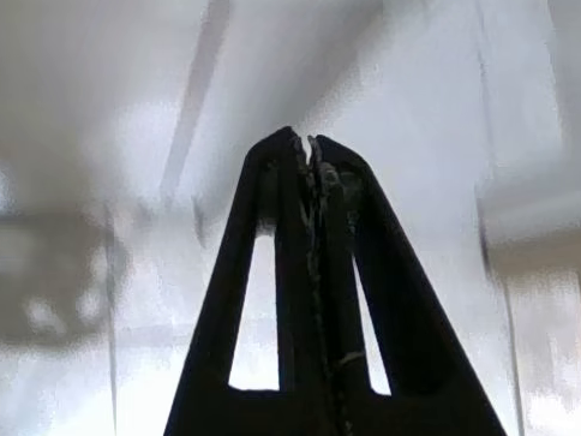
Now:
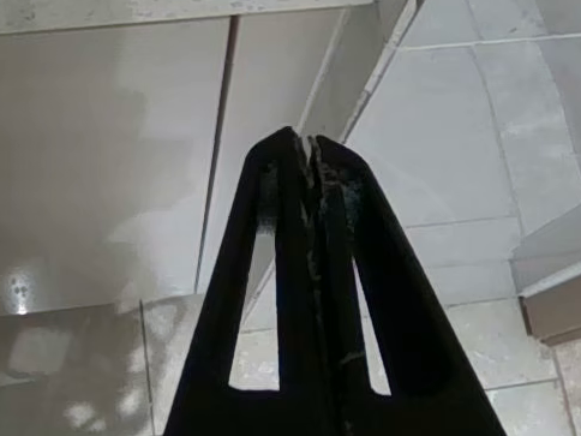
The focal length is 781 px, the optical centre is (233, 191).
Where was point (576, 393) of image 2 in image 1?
[522, 325]
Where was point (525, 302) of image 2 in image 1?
[485, 231]
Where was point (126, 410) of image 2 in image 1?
[87, 309]
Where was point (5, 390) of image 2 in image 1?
out of view
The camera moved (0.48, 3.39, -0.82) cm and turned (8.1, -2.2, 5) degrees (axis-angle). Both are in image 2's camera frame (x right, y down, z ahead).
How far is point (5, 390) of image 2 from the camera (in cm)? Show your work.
Match in image 1: out of view, so can't triangulate
Estimated depth ≈ 107.0 cm
